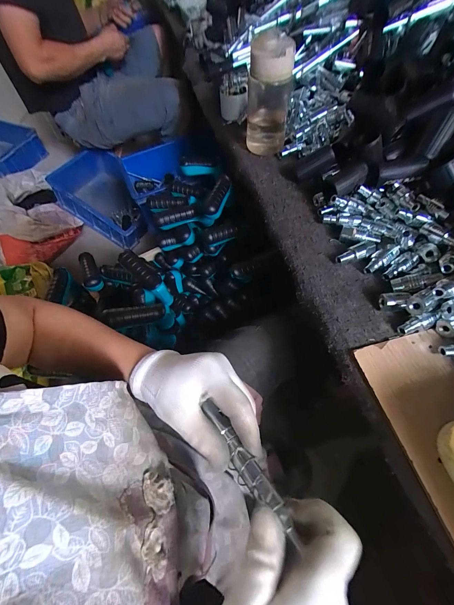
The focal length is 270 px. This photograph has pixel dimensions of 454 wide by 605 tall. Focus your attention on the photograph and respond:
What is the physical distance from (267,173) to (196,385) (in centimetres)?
39.4

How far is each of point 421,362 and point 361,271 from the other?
0.129m

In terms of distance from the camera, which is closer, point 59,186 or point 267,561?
point 267,561

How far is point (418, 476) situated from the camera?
0.238 metres

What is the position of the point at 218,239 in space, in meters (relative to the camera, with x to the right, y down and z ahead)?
(-0.017, -0.129, 0.559)

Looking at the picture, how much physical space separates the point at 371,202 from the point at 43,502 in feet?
1.557

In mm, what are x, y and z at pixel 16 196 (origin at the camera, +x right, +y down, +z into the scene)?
(-990, -497, 1274)

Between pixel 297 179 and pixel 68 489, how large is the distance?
47.7cm

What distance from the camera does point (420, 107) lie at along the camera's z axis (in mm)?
383

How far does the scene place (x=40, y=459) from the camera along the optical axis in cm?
17.2

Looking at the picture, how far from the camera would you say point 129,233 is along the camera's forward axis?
113.8 cm

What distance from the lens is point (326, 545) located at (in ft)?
0.554

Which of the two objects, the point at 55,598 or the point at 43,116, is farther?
the point at 43,116

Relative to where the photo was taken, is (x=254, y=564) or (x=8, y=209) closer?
(x=254, y=564)

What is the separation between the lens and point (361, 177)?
0.387 metres

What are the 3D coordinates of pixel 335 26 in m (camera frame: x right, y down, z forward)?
(0.210, -0.534, 0.524)

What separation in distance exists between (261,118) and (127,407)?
50.3 centimetres

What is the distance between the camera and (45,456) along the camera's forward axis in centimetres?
17.5

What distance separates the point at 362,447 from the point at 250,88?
35.97 inches

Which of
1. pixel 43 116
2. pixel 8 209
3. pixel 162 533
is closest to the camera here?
pixel 162 533

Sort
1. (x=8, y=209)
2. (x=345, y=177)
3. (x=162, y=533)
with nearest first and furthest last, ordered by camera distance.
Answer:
(x=162, y=533), (x=345, y=177), (x=8, y=209)

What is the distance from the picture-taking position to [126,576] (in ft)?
0.537

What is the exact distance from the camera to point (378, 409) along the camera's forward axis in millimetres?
275
